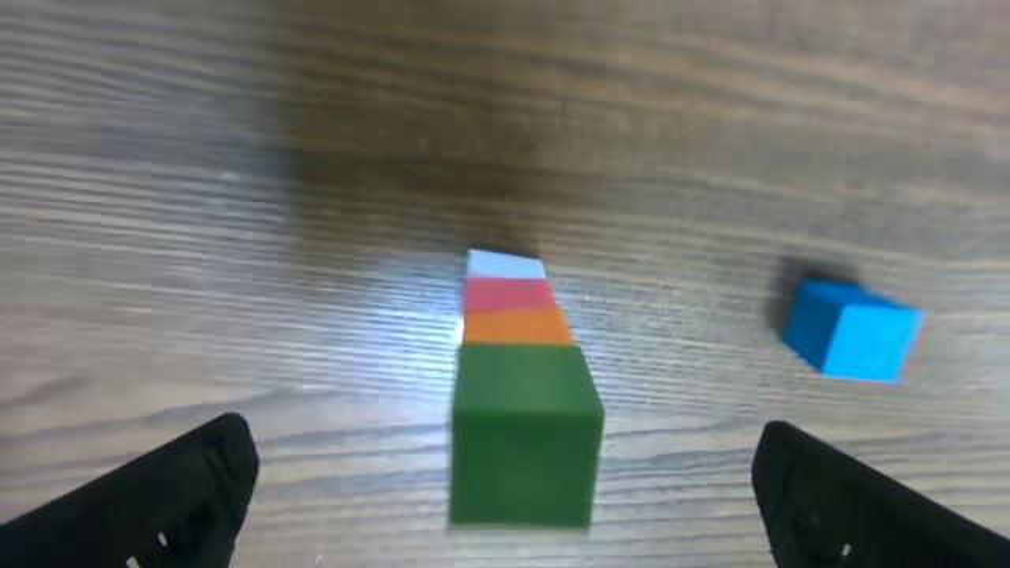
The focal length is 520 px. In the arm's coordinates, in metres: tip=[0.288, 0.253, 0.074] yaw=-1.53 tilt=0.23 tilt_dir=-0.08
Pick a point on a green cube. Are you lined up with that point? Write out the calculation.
Green cube: at (526, 429)
Where the gripper would land: (504, 448)
Offset right in the picture ≈ 0.003 m
Offset up in the picture ≈ 0.012 m
Picture right, in the arm's axes = (cos(yaw), sin(yaw)) = (cos(-1.53), sin(-1.53)) = (0.041, -0.999)
Picture up, in the arm's axes = (-sin(yaw), cos(yaw)) = (0.999, 0.041)
Move = offset right × picture right + offset up × picture up = 0.003 × (0.041, -0.999) + 0.012 × (0.999, 0.041) = (0.012, -0.003) m
New position = tip + move = (0.288, 0.253) + (0.012, -0.003) = (0.300, 0.250) m
Distance to move = √(0.012² + (-0.003)²) = 0.012 m
Lined up (within 0.02 m)? 0.012 < 0.02, so yes
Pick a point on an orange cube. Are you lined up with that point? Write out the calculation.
Orange cube: at (516, 328)
Where the gripper would land: (504, 448)
Offset right in the picture ≈ 0.003 m
Offset up in the picture ≈ 0.016 m
Picture right, in the arm's axes = (cos(yaw), sin(yaw)) = (cos(-1.53), sin(-1.53)) = (0.041, -0.999)
Picture up, in the arm's axes = (-sin(yaw), cos(yaw)) = (0.999, 0.041)
Move = offset right × picture right + offset up × picture up = 0.003 × (0.041, -0.999) + 0.016 × (0.999, 0.041) = (0.016, -0.002) m
New position = tip + move = (0.288, 0.253) + (0.016, -0.002) = (0.304, 0.251) m
Distance to move = √(0.016² + (-0.002)²) = 0.016 m
Lined up (within 0.02 m)? 0.016 < 0.02, so yes
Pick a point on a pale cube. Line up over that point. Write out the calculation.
Pale cube: at (504, 264)
Where the gripper would land: (504, 448)
Offset right in the picture ≈ 0.001 m
Offset up in the picture ≈ 0.018 m
Picture right, in the arm's axes = (cos(yaw), sin(yaw)) = (cos(-1.53), sin(-1.53)) = (0.041, -0.999)
Picture up, in the arm's axes = (-sin(yaw), cos(yaw)) = (0.999, 0.041)
Move = offset right × picture right + offset up × picture up = 0.001 × (0.041, -0.999) + 0.018 × (0.999, 0.041) = (0.018, 0.000) m
New position = tip + move = (0.288, 0.253) + (0.018, 0.000) = (0.306, 0.253) m
Distance to move = √(0.018² + 0.000²) = 0.018 m
Already lined up (within 0.02 m)? 0.018 < 0.02, so yes
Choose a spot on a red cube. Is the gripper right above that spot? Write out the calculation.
Red cube: at (505, 295)
Where the gripper would land: (504, 448)
Offset right in the picture ≈ 0.001 m
Offset up in the picture ≈ 0.016 m
Picture right, in the arm's axes = (cos(yaw), sin(yaw)) = (cos(-1.53), sin(-1.53)) = (0.041, -0.999)
Picture up, in the arm's axes = (-sin(yaw), cos(yaw)) = (0.999, 0.041)
Move = offset right × picture right + offset up × picture up = 0.001 × (0.041, -0.999) + 0.016 × (0.999, 0.041) = (0.016, 0.000) m
New position = tip + move = (0.288, 0.253) + (0.016, 0.000) = (0.304, 0.253) m
Distance to move = √(0.016² + 0.000²) = 0.016 m
Lined up (within 0.02 m)? 0.016 < 0.02, so yes
